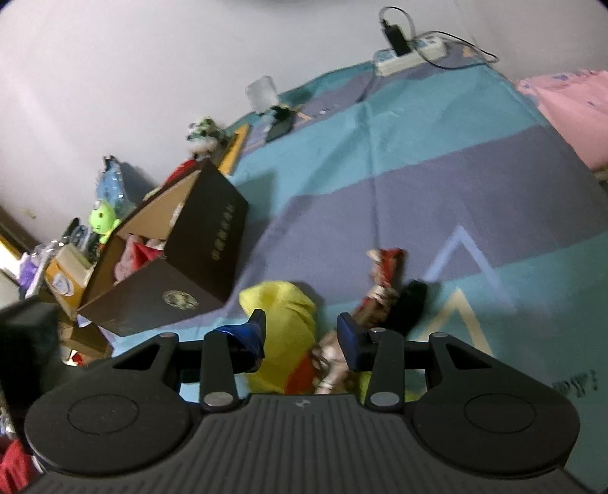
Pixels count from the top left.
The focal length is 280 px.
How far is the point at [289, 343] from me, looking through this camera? 225 millimeters
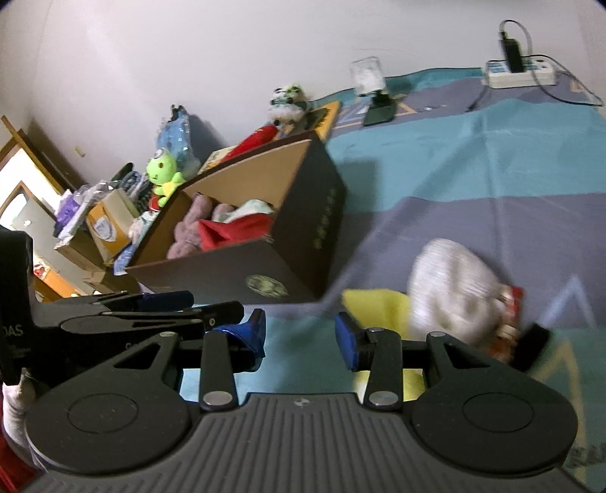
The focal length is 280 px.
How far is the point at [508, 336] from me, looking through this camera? 164 millimeters
